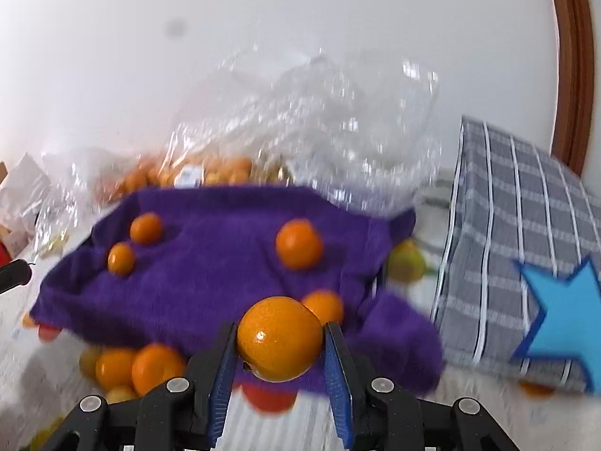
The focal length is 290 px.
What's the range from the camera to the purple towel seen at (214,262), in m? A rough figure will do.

Approximately 0.28m.

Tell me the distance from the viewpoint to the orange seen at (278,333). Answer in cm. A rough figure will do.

Approximately 10cm.

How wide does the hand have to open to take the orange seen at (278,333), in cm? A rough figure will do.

Approximately 3cm.

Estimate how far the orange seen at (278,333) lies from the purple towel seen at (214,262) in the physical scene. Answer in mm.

Approximately 192mm.

